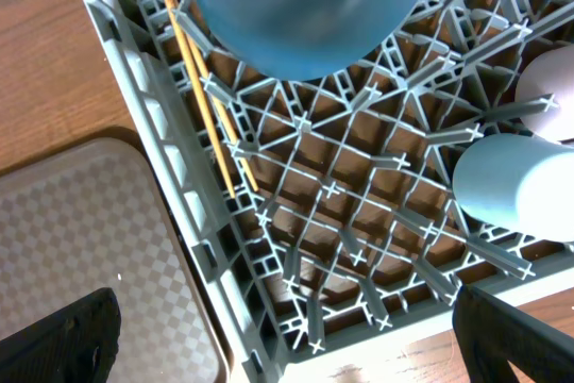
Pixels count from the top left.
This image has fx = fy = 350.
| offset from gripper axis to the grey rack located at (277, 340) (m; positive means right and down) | -0.002, 0.196 |
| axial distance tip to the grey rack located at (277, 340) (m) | 0.167 |
